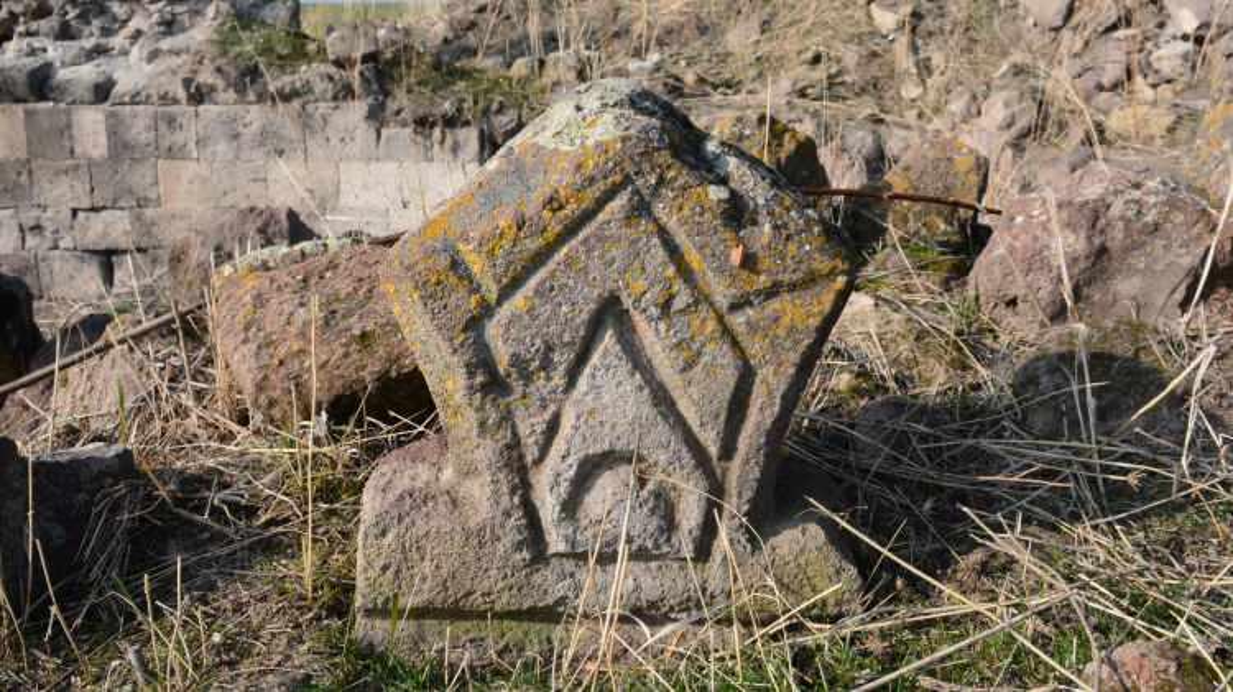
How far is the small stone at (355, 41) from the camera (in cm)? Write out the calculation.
Endpoints: (324, 43), (378, 43)
True size ≈ 35.0 cm
Size in the image = 378 − 324 = 54 px
Focal length ≈ 1120 px
Depth = focal length × true size / size in the image = 1120 × 35.0 / 54 = 725.9 cm
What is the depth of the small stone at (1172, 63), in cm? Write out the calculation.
Endpoints: (1148, 59), (1195, 59)
True size ≈ 27.4 cm
Size in the image = 1195 − 1148 = 47 px
Depth = focal length × true size / size in the image = 1120 × 27.4 / 47 = 652.9 cm
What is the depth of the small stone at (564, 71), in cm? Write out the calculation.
Endpoints: (540, 74), (588, 74)
True size ≈ 31.0 cm
Size in the image = 588 − 540 = 48 px
Depth = focal length × true size / size in the image = 1120 × 31.0 / 48 = 723.3 cm
